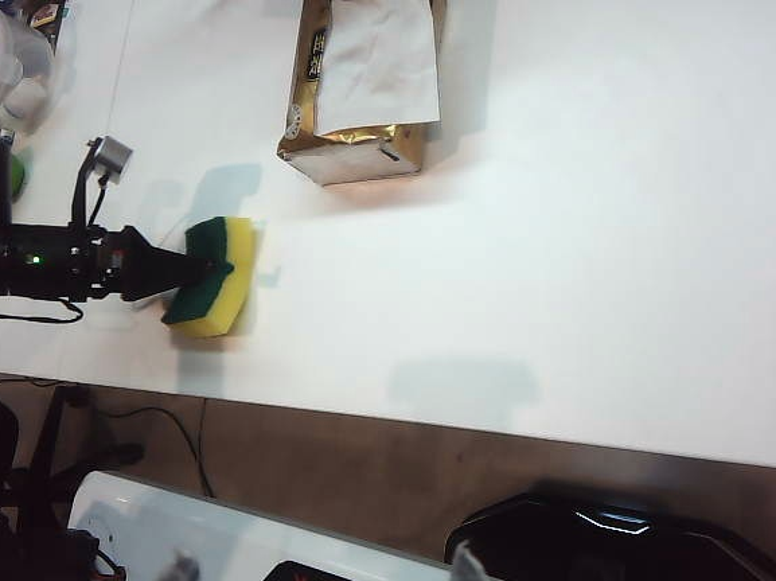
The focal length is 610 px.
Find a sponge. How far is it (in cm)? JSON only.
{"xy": [218, 276], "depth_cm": 51.9}
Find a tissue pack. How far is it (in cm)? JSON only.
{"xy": [358, 94], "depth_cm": 41.0}
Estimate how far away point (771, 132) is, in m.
0.313
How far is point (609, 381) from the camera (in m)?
0.337
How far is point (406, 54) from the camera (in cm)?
39.9
